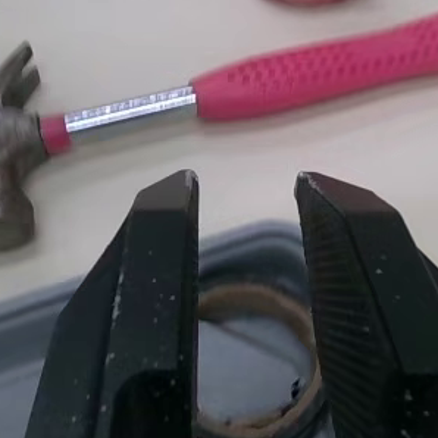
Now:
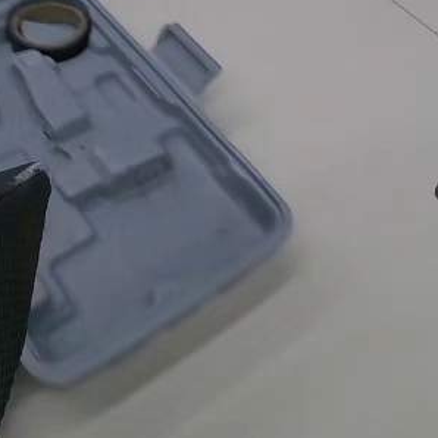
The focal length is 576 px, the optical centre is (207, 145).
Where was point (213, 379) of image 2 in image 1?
out of view
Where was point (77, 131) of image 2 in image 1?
out of view
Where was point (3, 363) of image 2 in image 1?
on the gripper
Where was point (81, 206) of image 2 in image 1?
out of view
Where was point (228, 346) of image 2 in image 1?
out of view
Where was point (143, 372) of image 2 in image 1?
out of view
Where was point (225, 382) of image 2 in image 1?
out of view
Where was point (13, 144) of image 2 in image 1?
out of view
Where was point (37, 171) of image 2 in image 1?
on the gripper
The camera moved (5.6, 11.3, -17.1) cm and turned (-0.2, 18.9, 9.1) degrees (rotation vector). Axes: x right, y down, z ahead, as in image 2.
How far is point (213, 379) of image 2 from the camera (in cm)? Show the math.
In image 1: out of view, so can't triangulate
Depth ≈ 21.1 cm
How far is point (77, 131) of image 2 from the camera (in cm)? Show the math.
In image 1: out of view, so can't triangulate
Depth ≈ 26.5 cm
